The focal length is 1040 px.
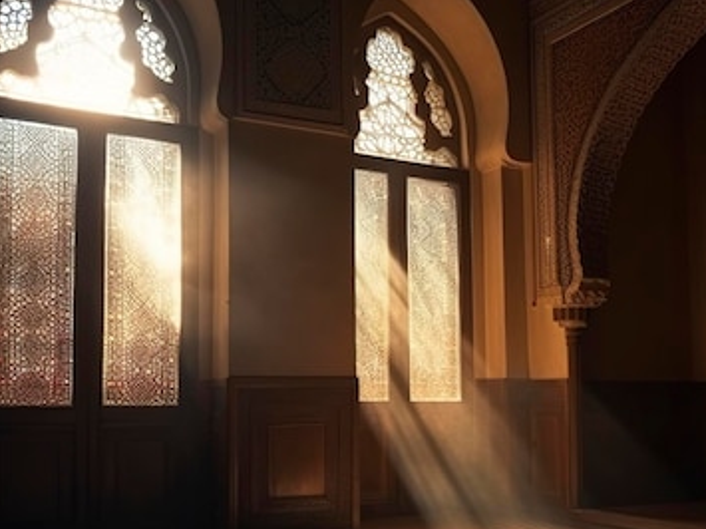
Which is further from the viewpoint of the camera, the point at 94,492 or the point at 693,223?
the point at 693,223

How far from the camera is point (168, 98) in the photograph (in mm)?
6026

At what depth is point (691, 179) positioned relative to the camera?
7248 mm

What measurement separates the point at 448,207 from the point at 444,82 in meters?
0.86

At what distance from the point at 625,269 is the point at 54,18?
3.93 m

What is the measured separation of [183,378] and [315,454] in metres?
0.84

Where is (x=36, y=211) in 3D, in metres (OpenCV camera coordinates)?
(-1.67, -0.28, 5.56)

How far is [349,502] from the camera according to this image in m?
5.75

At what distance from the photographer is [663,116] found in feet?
23.9

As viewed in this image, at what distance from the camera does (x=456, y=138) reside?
7029 millimetres

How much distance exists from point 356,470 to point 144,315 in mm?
1455

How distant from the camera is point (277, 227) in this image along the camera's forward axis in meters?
5.74

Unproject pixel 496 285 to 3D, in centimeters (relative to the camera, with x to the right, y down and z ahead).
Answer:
(93, 14, 674)

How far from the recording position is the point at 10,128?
218 inches

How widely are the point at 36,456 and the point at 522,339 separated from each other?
120 inches

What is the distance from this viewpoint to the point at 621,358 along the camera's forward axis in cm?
682

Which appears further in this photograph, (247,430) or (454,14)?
(454,14)

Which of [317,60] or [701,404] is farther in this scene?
[701,404]

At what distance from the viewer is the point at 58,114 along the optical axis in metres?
5.65

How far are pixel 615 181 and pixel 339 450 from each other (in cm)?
256

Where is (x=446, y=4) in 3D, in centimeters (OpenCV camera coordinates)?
(61, -168, 671)
